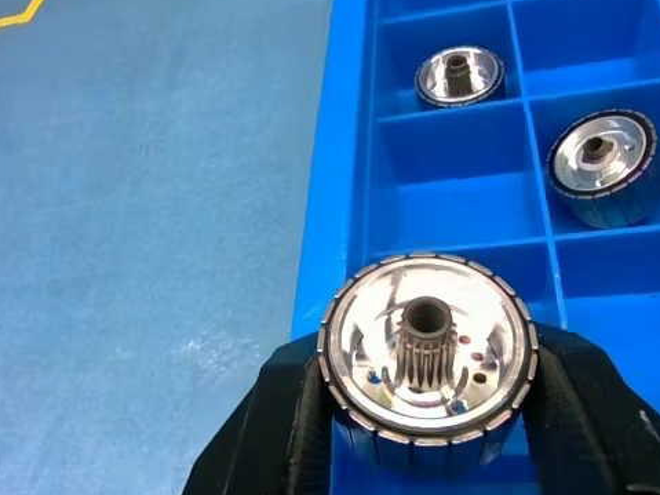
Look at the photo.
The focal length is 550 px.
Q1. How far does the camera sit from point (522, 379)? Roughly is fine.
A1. Approximately 3 inches.

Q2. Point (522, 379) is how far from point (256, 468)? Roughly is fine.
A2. Approximately 2 inches.

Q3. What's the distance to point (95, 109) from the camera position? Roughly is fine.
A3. Approximately 12 inches.

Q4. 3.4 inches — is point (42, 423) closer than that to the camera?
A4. No.

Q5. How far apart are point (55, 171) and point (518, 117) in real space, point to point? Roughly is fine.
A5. Approximately 9 inches.

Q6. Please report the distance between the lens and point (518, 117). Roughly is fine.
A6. Approximately 7 inches.

